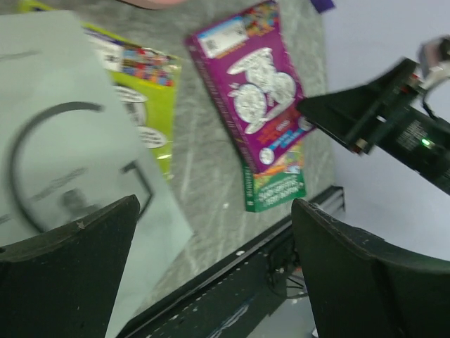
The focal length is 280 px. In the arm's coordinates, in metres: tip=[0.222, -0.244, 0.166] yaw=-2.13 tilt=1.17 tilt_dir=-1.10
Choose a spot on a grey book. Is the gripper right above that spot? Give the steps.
Grey book: pixel (74, 155)
Where the gripper would land: (119, 195)
Offset right in the image ~ -0.035 m
Offset up in the image ~ 0.029 m
Image right, in the arm's axes = (cos(yaw), sin(yaw)) = (cos(-2.13), sin(-2.13)) = (-0.531, -0.848)
Image up, in the arm's axes = (-sin(yaw), cos(yaw)) = (0.848, -0.531)
Move = offset right * image right + offset up * image up = -0.035 * (-0.531, -0.848) + 0.029 * (0.848, -0.531) = (0.043, 0.014) m
Target = tip + move = (0.222, -0.244) + (0.043, 0.014) = (0.265, -0.230) m
Length of the move = sqrt(0.043**2 + 0.014**2) = 0.045 m
Lined up (within 0.02 m)? 0.045 >= 0.02, so no
